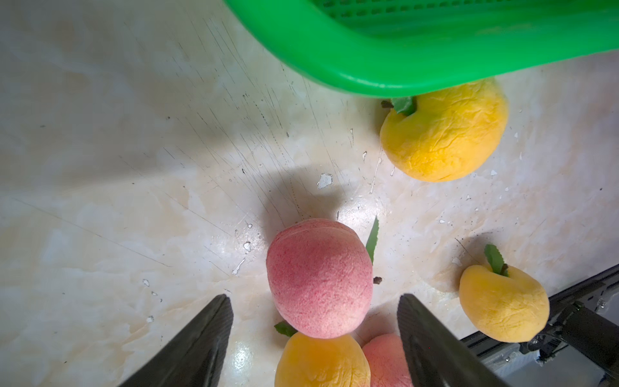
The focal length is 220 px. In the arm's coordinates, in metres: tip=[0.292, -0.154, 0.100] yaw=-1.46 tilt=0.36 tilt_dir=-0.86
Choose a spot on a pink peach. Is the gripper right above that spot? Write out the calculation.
Pink peach: pixel (320, 278)
Where the gripper would land: (291, 257)
Gap right in the picture ≈ 0.013 m
Gap up in the picture ≈ -0.007 m
Picture right, in the arm's axes = (cos(yaw), sin(yaw)) = (cos(-1.46), sin(-1.46)) = (0.111, -0.994)
Picture up, in the arm's axes = (-sin(yaw), cos(yaw)) = (0.994, 0.111)
Move = gap right × picture right + gap up × picture up = 0.013 × (0.111, -0.994) + (-0.007) × (0.994, 0.111) = (-0.006, -0.014) m
Goal = tip + move = (0.292, -0.154) + (-0.006, -0.014) = (0.286, -0.168) m
Length of the move = √((-0.006)² + (-0.014)²) = 0.015 m
Lined up (within 0.02 m)? 0.015 < 0.02, so yes
